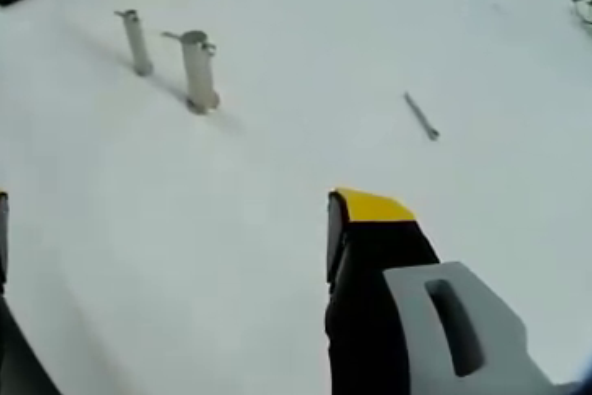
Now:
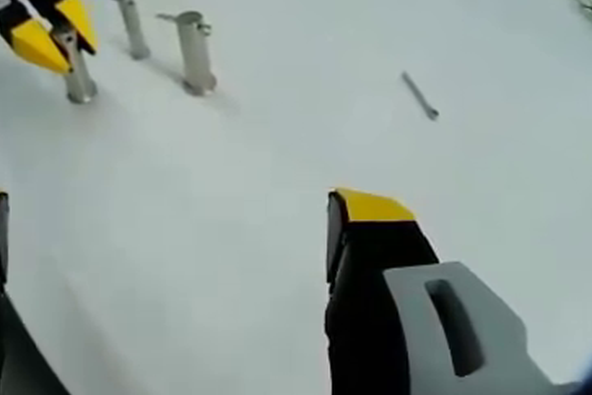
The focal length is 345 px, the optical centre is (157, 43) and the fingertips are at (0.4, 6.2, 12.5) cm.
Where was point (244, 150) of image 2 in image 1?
[246, 167]
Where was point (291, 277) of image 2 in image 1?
[291, 284]
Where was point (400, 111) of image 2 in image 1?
[401, 129]
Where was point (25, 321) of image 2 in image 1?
[23, 330]
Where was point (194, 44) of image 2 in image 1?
[198, 64]
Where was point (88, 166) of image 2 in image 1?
[91, 179]
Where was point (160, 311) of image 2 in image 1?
[159, 320]
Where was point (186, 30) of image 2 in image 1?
[190, 49]
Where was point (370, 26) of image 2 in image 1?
[372, 44]
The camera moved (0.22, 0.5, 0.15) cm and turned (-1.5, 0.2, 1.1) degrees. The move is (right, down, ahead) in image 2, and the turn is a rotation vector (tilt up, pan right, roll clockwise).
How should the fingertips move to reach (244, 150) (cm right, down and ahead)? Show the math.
Match in image 1: (246, 167)
Lens distortion: small
Corrected for the turn = (246, 167) rotated by (1.5, -0.2, -1.1) degrees = (246, 155)
Shift in y = 155 - 150 = 5 px, too small to triangulate
Estimated depth ≈ 21.5 cm
Right of the camera ≈ 5.7 cm
Down from the camera ≈ 7.0 cm
Offset = (right, down, depth) - fingertips = (5.7, 7.0, 21.5) - (0.4, 6.2, 12.5) = (5.3, 0.8, 9.0) cm
Between the fingers? no
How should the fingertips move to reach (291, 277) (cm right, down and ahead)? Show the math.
Match in image 1: (291, 284)
Lens distortion: too large to triangulate
Estimated depth ≈ 13.8 cm
Right of the camera ≈ 6.9 cm
Down from the camera ≈ 12.0 cm
Offset = (right, down, depth) - fingertips = (6.9, 12.0, 13.8) - (0.4, 6.2, 12.5) = (6.5, 5.8, 1.3) cm
Between the fingers? no
